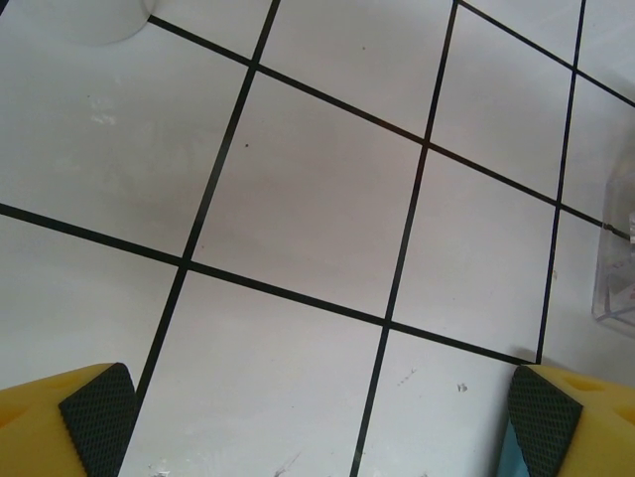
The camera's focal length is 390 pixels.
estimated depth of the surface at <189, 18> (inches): 7.1
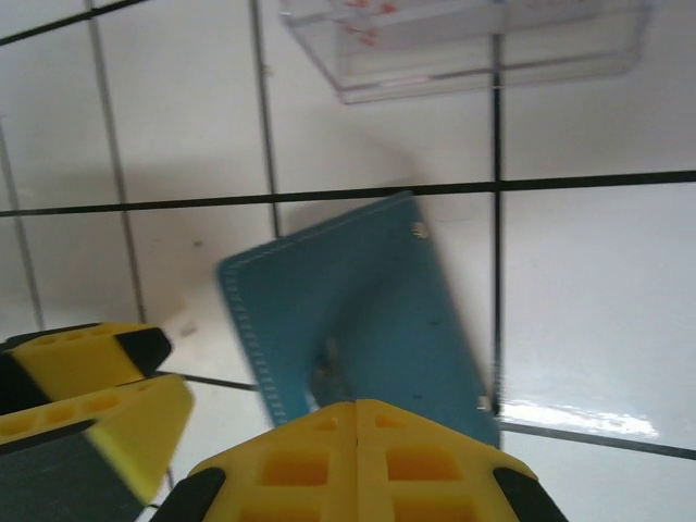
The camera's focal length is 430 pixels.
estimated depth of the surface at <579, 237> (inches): 6.1
